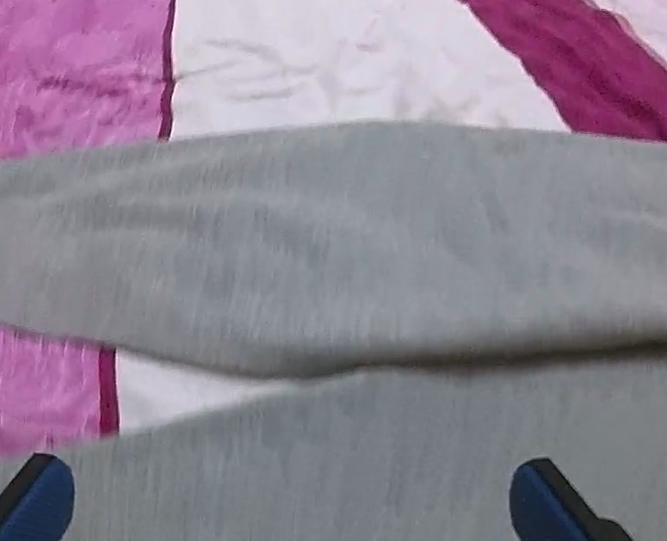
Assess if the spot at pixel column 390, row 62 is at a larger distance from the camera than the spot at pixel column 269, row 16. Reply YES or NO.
NO.
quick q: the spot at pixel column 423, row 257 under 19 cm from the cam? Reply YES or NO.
NO.
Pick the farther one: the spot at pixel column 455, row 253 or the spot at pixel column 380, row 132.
The spot at pixel column 380, row 132.
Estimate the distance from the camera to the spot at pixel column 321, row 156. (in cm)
About 31.7 cm.
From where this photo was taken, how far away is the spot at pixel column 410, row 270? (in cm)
About 25.5 cm.
